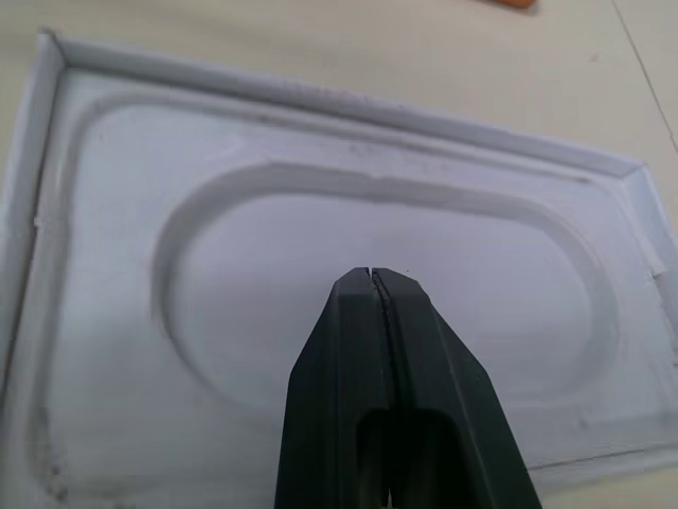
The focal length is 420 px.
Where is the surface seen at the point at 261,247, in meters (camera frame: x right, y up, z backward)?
(-0.017, 0.002, -0.100)

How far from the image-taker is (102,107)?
96 mm

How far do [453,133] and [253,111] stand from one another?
0.200 ft

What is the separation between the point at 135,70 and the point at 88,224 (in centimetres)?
4.0

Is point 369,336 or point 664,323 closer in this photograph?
point 369,336

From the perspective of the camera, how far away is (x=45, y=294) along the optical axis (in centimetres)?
7.9

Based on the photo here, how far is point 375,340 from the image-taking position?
67 mm

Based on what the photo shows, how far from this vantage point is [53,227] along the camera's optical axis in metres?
0.084

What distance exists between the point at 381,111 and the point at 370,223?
0.108 ft

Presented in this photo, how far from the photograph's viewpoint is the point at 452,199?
12.4 centimetres

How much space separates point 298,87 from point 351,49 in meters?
0.043

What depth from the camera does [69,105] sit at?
0.306ft

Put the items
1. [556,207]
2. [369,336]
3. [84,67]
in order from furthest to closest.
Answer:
[556,207], [84,67], [369,336]

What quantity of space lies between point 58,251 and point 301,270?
2.01 inches

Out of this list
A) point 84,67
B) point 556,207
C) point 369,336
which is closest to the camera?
point 369,336

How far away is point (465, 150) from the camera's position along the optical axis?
0.130 m

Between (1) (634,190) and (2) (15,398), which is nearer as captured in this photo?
(2) (15,398)

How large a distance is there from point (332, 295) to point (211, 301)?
0.027m

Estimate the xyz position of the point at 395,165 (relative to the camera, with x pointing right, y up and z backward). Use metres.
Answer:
(0.018, 0.025, -0.118)

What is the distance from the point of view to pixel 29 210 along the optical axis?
8.3 centimetres

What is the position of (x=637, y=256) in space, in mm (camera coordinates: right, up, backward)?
(109, -1, -149)

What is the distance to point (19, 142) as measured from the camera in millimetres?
87
